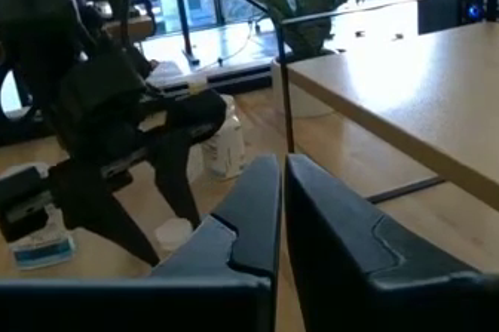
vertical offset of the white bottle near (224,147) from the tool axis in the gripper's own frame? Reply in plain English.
The gripper's vertical error to the white bottle near (224,147), expressed in its own frame, is 16.5 cm down.

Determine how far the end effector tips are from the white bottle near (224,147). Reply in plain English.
The Euclidean distance from the gripper fingertips to the white bottle near (224,147) is 40.0 cm.

